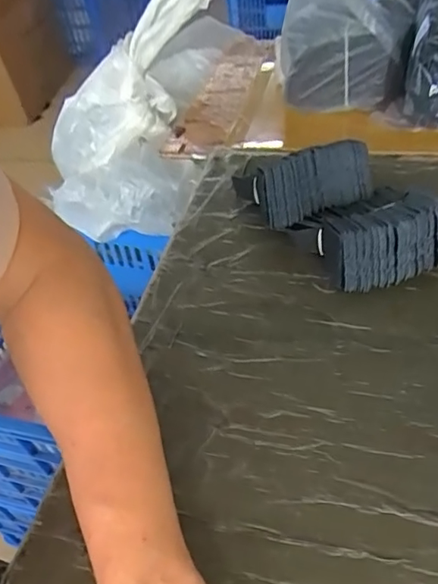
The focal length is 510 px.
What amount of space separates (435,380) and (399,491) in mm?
99

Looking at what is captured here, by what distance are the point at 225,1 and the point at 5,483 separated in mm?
2202

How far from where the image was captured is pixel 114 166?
80.1 centimetres

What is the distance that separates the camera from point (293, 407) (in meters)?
0.353

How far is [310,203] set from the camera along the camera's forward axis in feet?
1.556

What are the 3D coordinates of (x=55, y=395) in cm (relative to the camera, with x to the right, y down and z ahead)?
(-8.7, 5.9, 27.4)

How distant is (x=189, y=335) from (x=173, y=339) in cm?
1.3

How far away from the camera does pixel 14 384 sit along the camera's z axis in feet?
3.319

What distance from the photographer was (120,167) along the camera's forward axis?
0.796m

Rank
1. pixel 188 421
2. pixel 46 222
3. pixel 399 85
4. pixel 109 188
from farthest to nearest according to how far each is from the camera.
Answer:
pixel 109 188
pixel 399 85
pixel 188 421
pixel 46 222

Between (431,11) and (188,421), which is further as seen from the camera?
(431,11)

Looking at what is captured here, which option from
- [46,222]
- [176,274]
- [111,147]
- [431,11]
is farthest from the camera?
[111,147]

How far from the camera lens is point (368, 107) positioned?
0.685 metres

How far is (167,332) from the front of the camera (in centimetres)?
41.9

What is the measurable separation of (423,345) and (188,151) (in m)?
0.391

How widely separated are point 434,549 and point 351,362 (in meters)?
0.153

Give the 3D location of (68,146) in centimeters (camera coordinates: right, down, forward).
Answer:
(-24.1, -21.6, 94.2)

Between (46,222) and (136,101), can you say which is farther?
(136,101)

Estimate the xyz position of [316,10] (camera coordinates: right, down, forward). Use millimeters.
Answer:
(108, -282, 626)

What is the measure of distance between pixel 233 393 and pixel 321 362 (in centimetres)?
7.3

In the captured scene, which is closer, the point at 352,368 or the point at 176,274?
the point at 352,368

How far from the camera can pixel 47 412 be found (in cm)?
27.6

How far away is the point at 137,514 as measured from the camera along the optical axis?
24.0cm
